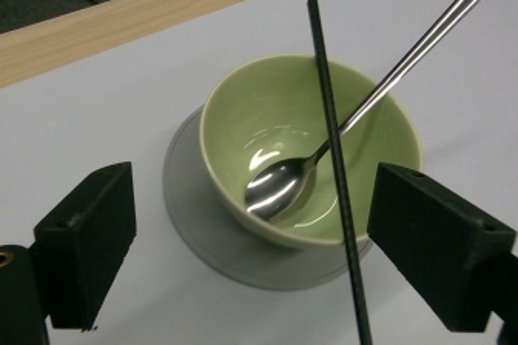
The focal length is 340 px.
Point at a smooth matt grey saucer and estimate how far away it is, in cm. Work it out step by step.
Location: (267, 265)
Opposite edges: (168, 152), (303, 288)
Apparent size = sqrt((303 - 168)**2 + (288 - 152)**2) = 192 px
Physical size ~ 13.0 cm
Distance = focal length * physical size / apparent size = 340 * 13.0 / 192 = 23.0 cm
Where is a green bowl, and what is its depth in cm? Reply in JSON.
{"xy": [262, 117], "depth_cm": 23.4}
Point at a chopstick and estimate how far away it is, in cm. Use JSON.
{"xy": [313, 2], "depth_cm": 23.1}
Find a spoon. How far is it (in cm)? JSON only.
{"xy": [281, 187], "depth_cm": 20.5}
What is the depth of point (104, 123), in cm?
26.2
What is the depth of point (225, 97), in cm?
20.5
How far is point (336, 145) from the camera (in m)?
0.173
